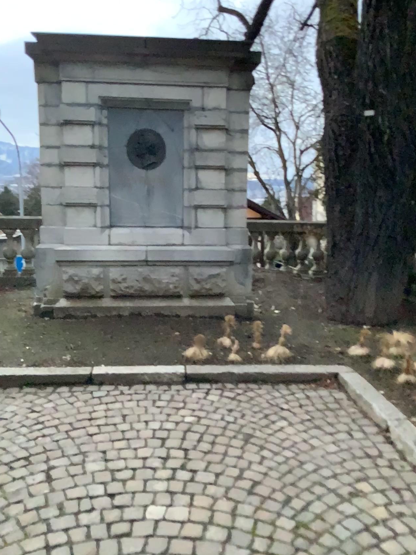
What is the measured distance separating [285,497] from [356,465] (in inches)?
22.3

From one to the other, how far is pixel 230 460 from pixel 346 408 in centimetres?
113

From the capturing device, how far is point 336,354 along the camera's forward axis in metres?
4.42

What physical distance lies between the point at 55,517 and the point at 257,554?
0.92 metres

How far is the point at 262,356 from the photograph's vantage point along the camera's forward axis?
14.5 feet

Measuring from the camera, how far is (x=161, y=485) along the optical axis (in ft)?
8.71

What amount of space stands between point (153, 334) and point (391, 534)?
9.35ft

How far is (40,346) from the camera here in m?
4.45

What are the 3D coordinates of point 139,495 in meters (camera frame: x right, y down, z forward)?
(-0.34, 1.06, 2.57)

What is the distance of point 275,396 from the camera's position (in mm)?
3850

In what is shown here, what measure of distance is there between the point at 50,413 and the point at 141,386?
0.73 m

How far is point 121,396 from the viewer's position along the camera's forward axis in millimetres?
3779

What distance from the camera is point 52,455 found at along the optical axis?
2935 millimetres

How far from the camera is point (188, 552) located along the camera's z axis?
87.0 inches

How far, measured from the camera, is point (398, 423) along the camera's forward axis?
10.5ft

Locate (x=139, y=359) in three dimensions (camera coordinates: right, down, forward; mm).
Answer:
(-569, 677, 4337)

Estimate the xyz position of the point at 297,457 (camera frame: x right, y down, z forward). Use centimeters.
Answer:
(51, 103, 300)
